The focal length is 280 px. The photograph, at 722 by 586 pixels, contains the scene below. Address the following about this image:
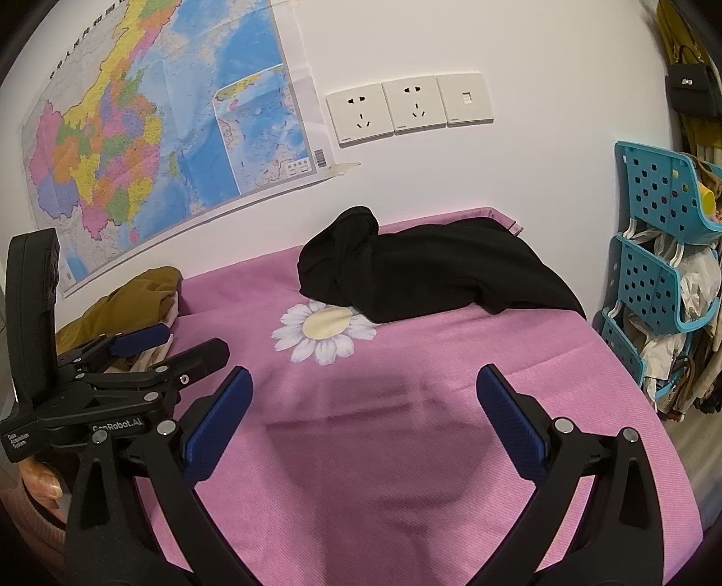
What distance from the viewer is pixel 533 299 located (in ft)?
0.81

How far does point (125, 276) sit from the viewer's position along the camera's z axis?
19.47 inches

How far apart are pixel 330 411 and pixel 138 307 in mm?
380

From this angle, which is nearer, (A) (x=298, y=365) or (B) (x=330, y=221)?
(A) (x=298, y=365)

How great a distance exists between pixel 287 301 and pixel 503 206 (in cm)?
39.4

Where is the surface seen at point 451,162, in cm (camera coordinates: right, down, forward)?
(14.6, -21.5, 39.2)

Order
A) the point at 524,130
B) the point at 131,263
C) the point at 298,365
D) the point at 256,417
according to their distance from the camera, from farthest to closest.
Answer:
the point at 131,263 → the point at 524,130 → the point at 298,365 → the point at 256,417

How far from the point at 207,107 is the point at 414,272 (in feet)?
1.42

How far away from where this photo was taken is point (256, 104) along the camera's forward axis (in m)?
0.34

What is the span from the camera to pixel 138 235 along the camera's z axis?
0.45m

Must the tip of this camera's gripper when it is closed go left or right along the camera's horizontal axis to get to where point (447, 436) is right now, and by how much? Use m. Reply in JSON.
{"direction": "right", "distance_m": 0.063}

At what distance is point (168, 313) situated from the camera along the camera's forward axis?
409 millimetres

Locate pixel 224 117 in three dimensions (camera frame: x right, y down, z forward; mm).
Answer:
(-222, -296, 347)

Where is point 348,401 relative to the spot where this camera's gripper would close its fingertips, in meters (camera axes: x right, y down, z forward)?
(-0.011, 0.054, 0.099)

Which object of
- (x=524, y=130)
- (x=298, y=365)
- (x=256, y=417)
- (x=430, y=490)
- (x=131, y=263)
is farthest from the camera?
(x=131, y=263)

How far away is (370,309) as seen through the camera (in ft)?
0.98

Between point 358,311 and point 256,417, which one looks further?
point 358,311

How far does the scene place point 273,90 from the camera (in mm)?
331

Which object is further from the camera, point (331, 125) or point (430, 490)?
point (331, 125)

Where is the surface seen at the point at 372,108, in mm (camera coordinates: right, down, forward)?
(19, -285, 351)

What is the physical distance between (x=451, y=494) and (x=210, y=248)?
0.52 m

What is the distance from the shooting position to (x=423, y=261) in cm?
30.3

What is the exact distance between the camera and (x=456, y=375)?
0.22 metres

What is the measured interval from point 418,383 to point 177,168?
51.7 centimetres

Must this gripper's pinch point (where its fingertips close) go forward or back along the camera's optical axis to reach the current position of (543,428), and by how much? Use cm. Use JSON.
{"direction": "back", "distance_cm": 6.8}

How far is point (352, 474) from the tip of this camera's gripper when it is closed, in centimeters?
10.0

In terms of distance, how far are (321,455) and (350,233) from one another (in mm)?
282
